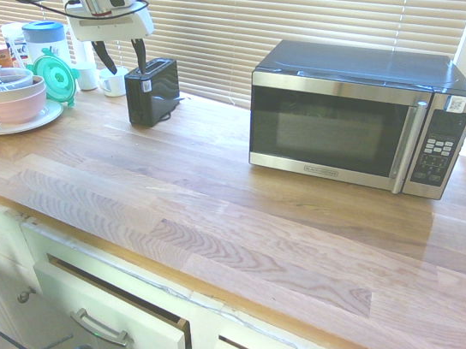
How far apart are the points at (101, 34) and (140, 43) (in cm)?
9.2
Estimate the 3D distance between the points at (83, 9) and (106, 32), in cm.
6.5
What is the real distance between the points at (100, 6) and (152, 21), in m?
0.113
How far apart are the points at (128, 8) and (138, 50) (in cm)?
10.6
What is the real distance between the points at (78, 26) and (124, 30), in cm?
11.6
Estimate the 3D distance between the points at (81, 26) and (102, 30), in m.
0.051
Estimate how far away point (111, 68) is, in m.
0.870
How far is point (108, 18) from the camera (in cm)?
77.1
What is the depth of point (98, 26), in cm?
78.8
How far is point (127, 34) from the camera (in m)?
0.786
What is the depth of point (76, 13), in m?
0.775
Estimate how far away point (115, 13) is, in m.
0.755
